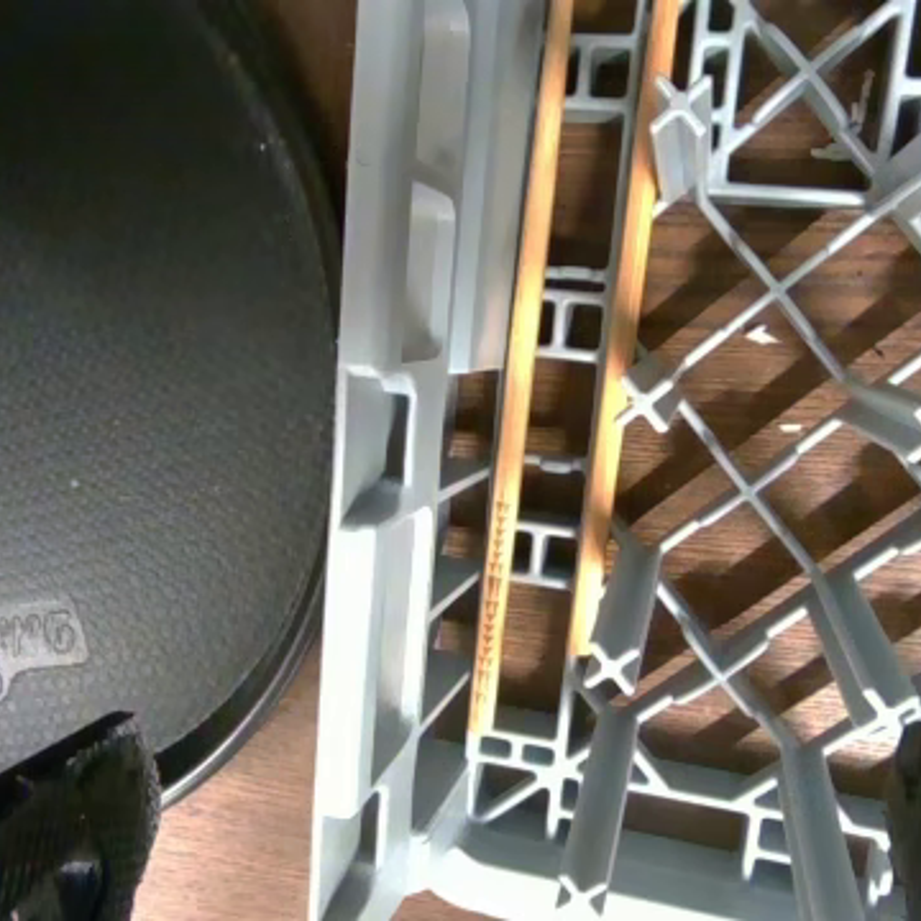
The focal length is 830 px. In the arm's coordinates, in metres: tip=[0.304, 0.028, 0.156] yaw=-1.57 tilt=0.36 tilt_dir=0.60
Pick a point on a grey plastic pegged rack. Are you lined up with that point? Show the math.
Grey plastic pegged rack: pixel (385, 515)
Where the gripper would land: (631, 502)
Offset right in the picture: about -0.043 m
Offset up in the picture: about 0.012 m
Picture right, in the arm's axes = (cos(yaw), sin(yaw)) = (cos(-1.57), sin(-1.57)) = (0.001, -1.000)
Picture up, in the arm's axes = (-sin(yaw), cos(yaw)) = (1.000, 0.001)
Move = offset right * picture right + offset up * picture up = -0.043 * (0.001, -1.000) + 0.012 * (1.000, 0.001) = (0.012, 0.043) m
Target = tip + move = (0.304, 0.028) + (0.012, 0.043) = (0.316, 0.071) m
Distance to move = sqrt(0.012^2 + 0.043^2) = 0.045 m
Lined up (within 0.02 m)? 0.045 >= 0.02, so no
